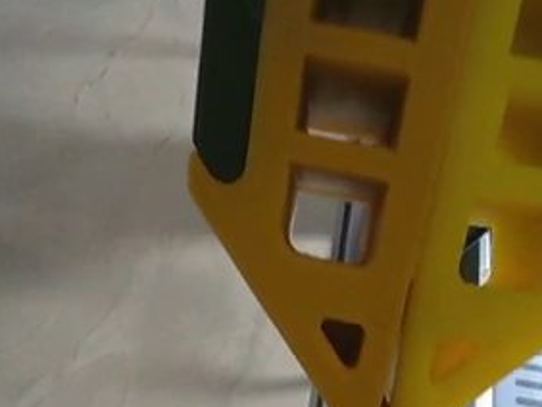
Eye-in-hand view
Query: Which sits further from the lens, the spot at x=197, y=285 or the spot at x=446, y=206?
Result: spot at x=197, y=285
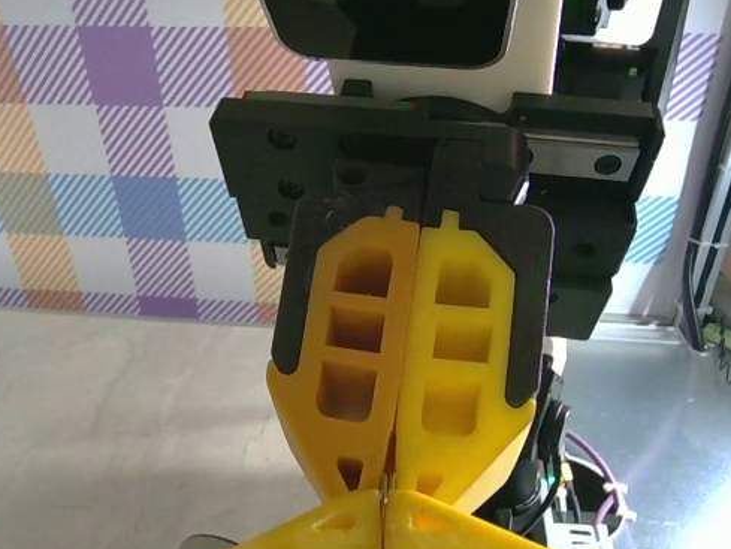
Query: Which sits further from the lens, the spot at x=45, y=100 or the spot at x=399, y=56?
Result: spot at x=45, y=100
